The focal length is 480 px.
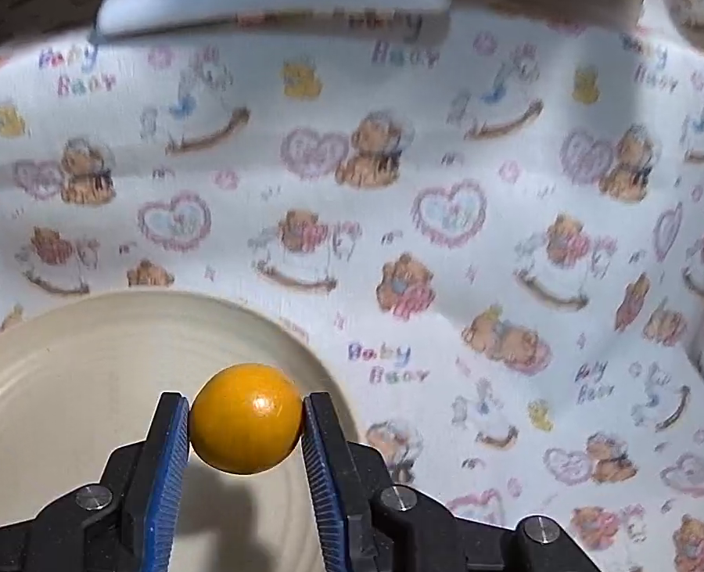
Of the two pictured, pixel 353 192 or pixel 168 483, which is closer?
pixel 168 483

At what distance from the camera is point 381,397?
0.21 metres

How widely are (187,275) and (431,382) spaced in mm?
131

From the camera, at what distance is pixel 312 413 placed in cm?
11.0

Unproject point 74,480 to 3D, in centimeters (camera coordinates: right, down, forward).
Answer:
(-10.6, 7.9, 15.6)

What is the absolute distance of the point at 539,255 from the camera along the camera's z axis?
22.2 cm

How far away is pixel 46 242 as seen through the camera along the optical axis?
21.0cm

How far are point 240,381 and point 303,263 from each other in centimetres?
12.9

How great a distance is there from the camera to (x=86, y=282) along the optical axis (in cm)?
22.8

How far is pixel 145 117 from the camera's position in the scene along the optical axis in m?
0.18

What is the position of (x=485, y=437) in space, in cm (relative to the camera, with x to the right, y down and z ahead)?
(5.9, 6.4, 19.4)

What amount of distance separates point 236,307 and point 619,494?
0.20 m

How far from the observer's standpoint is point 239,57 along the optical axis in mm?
167

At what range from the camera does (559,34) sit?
0.574ft

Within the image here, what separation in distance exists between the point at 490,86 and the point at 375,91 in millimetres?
51

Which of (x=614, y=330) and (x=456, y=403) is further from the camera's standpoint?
(x=614, y=330)

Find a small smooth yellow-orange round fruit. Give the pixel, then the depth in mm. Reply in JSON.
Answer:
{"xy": [247, 418], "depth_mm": 106}
